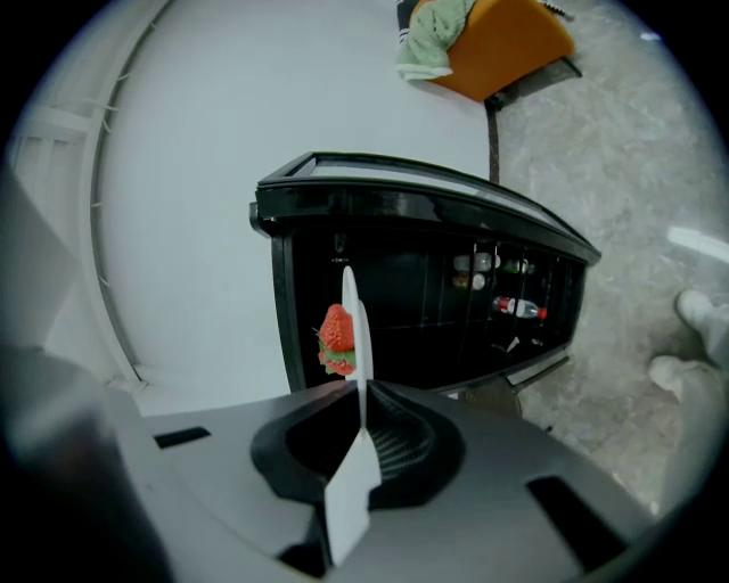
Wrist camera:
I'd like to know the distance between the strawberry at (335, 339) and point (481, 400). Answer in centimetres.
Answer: 83.0
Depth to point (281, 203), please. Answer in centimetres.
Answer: 18.0
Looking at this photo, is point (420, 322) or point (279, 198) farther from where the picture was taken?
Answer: point (420, 322)
